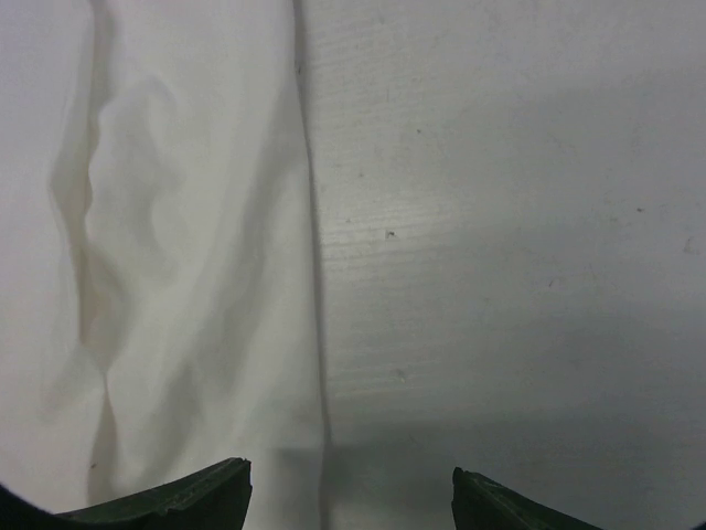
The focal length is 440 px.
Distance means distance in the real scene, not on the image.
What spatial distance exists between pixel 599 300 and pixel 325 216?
97mm

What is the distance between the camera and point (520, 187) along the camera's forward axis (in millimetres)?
146

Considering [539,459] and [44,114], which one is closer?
[539,459]

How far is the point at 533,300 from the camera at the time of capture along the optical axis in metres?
0.146

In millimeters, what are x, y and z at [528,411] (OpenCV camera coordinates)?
(60, 50, 146)

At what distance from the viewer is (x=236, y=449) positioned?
16.8cm

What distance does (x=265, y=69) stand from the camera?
164 millimetres

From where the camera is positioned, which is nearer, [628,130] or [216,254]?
[628,130]

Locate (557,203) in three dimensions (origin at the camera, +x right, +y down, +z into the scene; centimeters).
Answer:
(6.9, -2.0, 14.4)

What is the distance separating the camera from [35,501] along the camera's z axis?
188 mm

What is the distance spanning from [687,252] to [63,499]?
25.8 cm

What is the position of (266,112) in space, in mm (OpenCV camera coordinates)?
(-32, -57, 164)

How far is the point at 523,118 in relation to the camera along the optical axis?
0.146m

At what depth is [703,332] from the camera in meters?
0.135

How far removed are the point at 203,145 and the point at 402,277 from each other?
9.3 centimetres

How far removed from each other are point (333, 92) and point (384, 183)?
0.039 metres

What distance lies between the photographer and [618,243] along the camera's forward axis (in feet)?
0.460

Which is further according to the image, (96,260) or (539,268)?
(96,260)

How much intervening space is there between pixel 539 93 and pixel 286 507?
0.175 m

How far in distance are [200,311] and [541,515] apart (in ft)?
0.436

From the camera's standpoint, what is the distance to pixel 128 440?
0.584 feet
